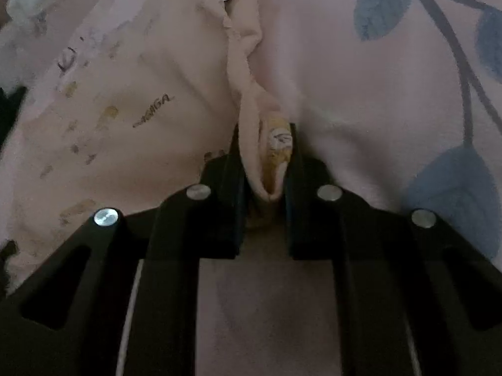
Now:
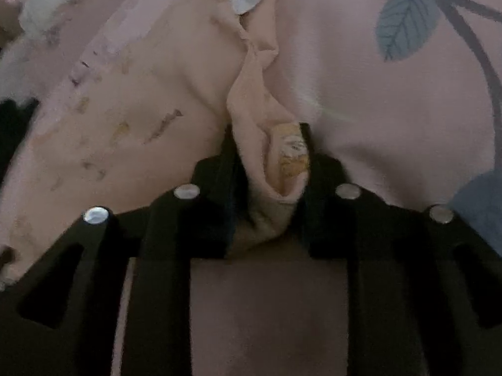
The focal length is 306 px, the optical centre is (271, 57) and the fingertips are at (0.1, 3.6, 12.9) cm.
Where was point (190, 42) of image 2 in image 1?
[177, 28]
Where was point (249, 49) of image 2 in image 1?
[232, 35]
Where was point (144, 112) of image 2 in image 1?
[133, 97]
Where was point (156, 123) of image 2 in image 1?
[145, 108]
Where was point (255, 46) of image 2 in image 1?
[239, 32]
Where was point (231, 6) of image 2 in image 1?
out of view
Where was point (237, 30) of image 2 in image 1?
[222, 17]
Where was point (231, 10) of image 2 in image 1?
out of view
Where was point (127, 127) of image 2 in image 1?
[116, 111]
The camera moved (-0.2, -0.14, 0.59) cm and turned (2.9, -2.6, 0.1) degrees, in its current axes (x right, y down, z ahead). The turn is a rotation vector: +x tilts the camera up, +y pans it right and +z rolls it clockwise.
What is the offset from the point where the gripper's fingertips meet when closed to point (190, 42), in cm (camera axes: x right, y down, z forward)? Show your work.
In image 1: (177, 28)
Lens distortion: small
Corrected for the turn = (177, 28) rotated by (-2.9, 2.6, -0.1) degrees = (192, 44)
Parallax in x = 192 − 190 = 2 px, too small to triangulate
Depth by eye ≈ 16.8 cm
Right of the camera ≈ -4.6 cm
Down from the camera ≈ -0.9 cm
From the fingertips = (right, down, depth) − fingertips = (-4.6, -0.9, 16.8) − (0.1, 3.6, 12.9) = (-4.7, -4.5, 3.9) cm
Would closing now pinch that exact spot? no
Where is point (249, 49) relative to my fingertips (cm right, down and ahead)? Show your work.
In image 1: (232, 35)
Lens distortion: small
Corrected for the turn = (232, 35) rotated by (-2.9, 2.6, -0.1) degrees = (246, 51)
Parallax in x = 246 − 249 = -3 px, too small to triangulate
Depth by eye ≈ 13.8 cm
Right of the camera = (x − centre x) × depth / focal length = (249 − 271) × 13.8 / 306 = -1.0 cm
Down from the camera = (y − centre y) × depth / focal length = (49 − 57) × 13.8 / 306 = -0.4 cm
From the fingertips = (right, down, depth) − fingertips = (-1.0, -0.4, 13.8) − (0.1, 3.6, 12.9) = (-1.1, -4.0, 0.9) cm
Would closing now pinch that exact spot? no
